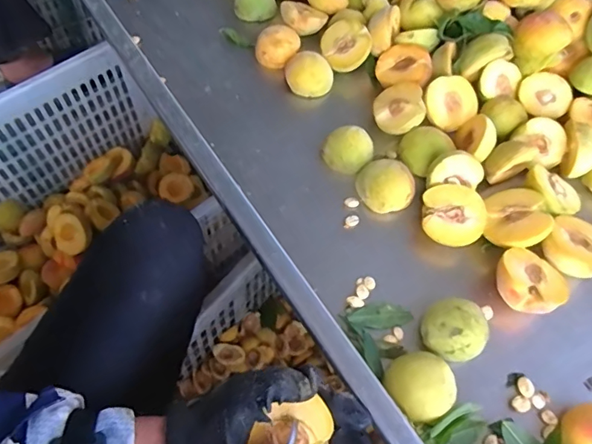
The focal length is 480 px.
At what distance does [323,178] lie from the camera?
0.543 m

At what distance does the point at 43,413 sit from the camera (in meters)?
0.334

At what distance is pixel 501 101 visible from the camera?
1.889ft

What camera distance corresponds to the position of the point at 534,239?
48.0cm

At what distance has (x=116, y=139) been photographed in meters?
0.932

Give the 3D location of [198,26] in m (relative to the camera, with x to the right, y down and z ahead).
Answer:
(-0.132, -0.264, 0.653)

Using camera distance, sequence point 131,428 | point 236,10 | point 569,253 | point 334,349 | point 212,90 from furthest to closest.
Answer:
point 236,10
point 212,90
point 569,253
point 334,349
point 131,428

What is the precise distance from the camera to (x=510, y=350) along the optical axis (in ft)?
1.512

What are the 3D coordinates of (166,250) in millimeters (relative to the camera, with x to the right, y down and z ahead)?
(-113, 25, 420)

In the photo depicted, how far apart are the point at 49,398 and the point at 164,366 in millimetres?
131

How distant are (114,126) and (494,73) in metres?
0.666

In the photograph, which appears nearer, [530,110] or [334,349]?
[334,349]

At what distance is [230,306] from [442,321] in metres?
0.308

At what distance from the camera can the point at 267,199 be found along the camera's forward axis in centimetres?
52.7

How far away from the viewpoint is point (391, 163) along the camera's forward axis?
0.517 metres

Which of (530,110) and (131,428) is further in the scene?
(530,110)

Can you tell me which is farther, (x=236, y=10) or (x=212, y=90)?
(x=236, y=10)

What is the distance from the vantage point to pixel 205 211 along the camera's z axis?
2.149 feet

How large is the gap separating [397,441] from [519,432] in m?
0.131

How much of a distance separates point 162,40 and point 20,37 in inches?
16.37

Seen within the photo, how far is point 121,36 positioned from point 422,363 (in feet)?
1.575

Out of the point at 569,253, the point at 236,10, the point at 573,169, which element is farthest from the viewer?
the point at 236,10

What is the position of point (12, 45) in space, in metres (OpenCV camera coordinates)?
(-0.522, -0.326, 0.890)
